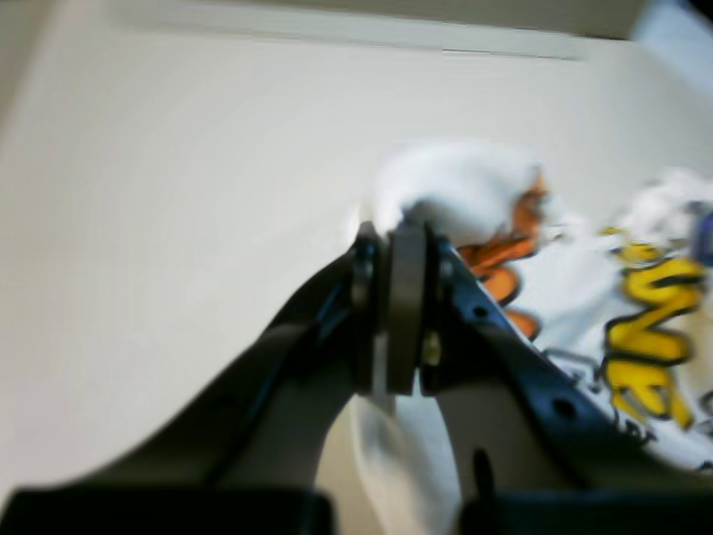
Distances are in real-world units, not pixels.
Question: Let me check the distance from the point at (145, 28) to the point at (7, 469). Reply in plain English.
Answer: About 35.3 centimeters apart.

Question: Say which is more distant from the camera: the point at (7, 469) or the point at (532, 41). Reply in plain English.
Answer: I think the point at (532, 41).

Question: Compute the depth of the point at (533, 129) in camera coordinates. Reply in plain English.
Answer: It's roughly 38.4 centimeters from the lens.

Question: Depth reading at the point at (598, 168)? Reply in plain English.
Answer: The camera is 36.2 centimeters from the point at (598, 168).

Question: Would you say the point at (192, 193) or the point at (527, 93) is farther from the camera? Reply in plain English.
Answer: Probably the point at (527, 93).

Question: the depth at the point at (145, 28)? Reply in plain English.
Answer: Approximately 37.7 centimeters.

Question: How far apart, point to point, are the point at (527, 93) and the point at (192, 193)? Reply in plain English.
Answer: Straight line: 35.1 centimeters.

